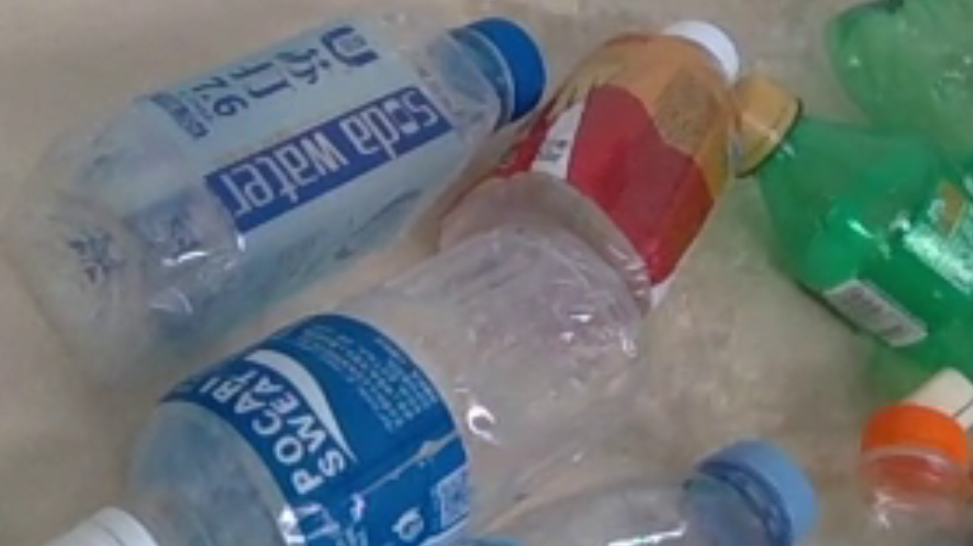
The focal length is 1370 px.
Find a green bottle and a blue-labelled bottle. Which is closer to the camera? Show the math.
Green bottle: pixel (922, 264), depth ≈ 42.8 cm
Blue-labelled bottle: pixel (173, 218), depth ≈ 30.1 cm
Comparison: 30.1 < 42.8
Closer to the camera: blue-labelled bottle
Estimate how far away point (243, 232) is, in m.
0.30
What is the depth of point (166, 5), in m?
0.41
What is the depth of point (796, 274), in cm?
46.5
